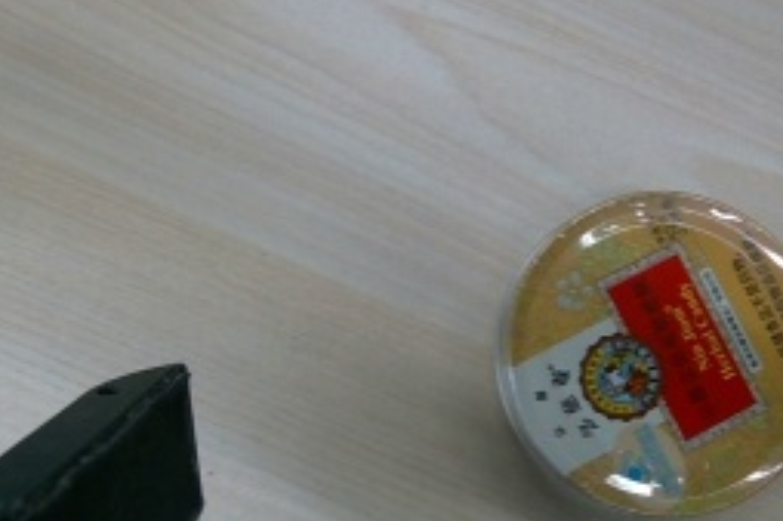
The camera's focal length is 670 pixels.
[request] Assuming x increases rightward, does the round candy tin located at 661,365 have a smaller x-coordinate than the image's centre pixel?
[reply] No
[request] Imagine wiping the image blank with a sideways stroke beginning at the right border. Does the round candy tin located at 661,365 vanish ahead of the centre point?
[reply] Yes
